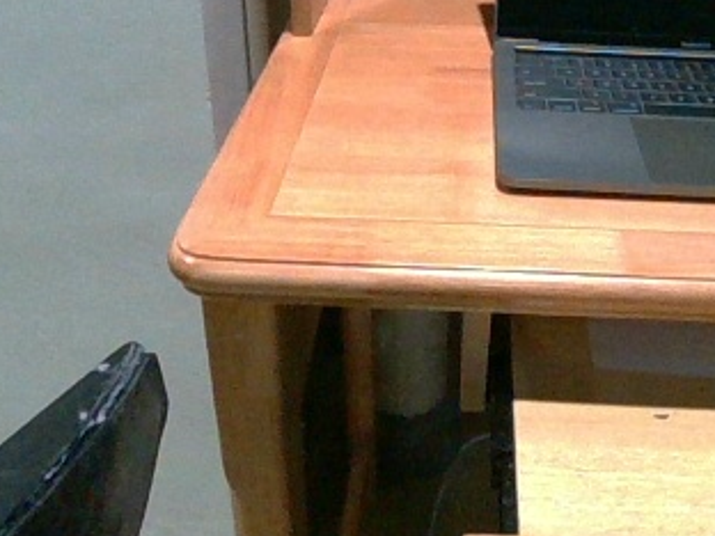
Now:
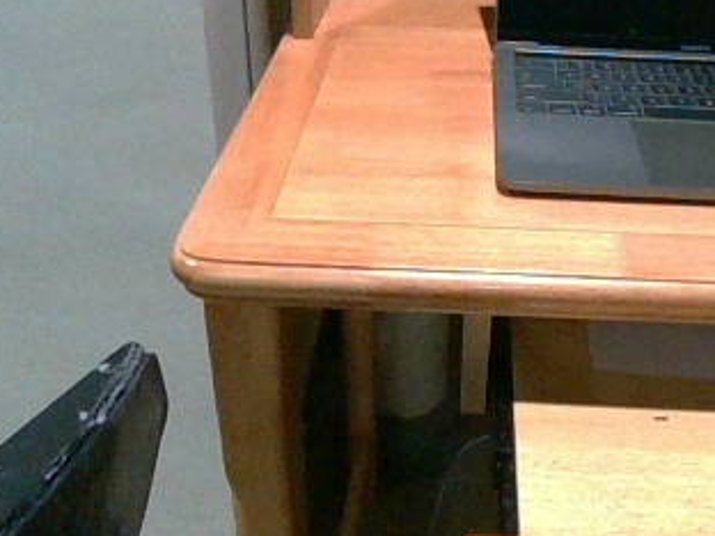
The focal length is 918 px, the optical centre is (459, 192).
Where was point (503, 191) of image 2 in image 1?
[502, 188]
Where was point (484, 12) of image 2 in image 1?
[484, 9]
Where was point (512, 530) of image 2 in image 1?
[511, 528]
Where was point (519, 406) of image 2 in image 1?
[518, 404]
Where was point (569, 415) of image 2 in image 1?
[569, 413]
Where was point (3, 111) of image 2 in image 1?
[0, 108]
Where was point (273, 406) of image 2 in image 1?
[272, 404]
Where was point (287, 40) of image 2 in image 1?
[286, 37]
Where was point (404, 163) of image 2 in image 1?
[403, 160]
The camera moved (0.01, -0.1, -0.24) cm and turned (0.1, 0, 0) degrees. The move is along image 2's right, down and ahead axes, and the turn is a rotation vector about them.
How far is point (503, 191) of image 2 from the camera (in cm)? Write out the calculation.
Match in image 1: (502, 188)
Lens distortion: small
Corrected for the turn = (502, 188) rotated by (-0.1, 0, 0) degrees = (502, 190)
Shift in x = 502 - 503 = -1 px, too small to triangulate
Depth by eye ≈ 46.8 cm
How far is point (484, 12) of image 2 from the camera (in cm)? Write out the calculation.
Match in image 1: (484, 9)
Lens distortion: small
Corrected for the turn = (484, 9) rotated by (-0.1, 0, 0) degrees = (484, 11)
Shift in y = 11 - 12 = -1 px, too small to triangulate
Depth by eye ≈ 70.1 cm
